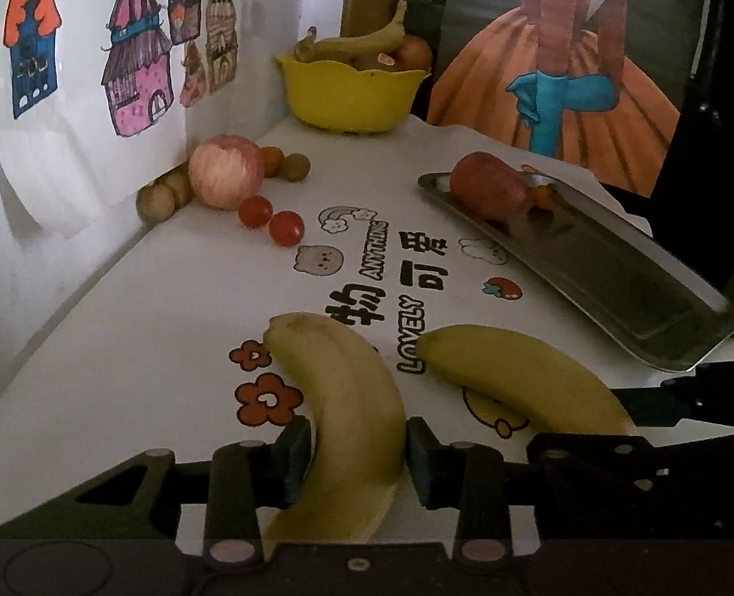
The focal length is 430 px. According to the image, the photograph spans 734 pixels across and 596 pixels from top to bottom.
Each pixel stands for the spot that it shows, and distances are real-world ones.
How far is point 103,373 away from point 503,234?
1.055ft

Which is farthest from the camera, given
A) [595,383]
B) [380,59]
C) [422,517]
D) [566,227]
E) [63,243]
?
[380,59]

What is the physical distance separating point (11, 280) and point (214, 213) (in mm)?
180

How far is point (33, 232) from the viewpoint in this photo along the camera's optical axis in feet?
0.602

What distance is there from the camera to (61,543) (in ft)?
0.152

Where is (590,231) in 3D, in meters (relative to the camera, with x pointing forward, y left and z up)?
(0.403, -0.234, 0.072)

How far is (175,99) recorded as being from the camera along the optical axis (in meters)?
0.291

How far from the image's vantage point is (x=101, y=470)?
141 mm

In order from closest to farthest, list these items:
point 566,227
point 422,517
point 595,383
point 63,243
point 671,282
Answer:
point 422,517 < point 595,383 < point 63,243 < point 671,282 < point 566,227

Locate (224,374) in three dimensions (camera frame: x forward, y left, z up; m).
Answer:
(0.196, 0.069, -0.036)

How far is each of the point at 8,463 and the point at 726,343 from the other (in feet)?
1.623

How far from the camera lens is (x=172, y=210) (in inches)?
12.20

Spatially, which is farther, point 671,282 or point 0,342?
point 671,282

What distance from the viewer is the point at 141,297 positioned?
9.20 inches

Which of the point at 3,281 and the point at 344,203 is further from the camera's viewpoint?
the point at 344,203

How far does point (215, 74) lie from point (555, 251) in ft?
1.158

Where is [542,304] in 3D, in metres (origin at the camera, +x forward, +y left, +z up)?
(0.284, -0.123, -0.003)

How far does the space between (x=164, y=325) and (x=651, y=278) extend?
15.69 inches

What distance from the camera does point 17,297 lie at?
0.177 meters

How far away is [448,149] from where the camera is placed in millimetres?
563

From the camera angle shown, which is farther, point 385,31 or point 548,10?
point 548,10

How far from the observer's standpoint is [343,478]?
124mm

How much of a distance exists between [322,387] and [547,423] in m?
0.101
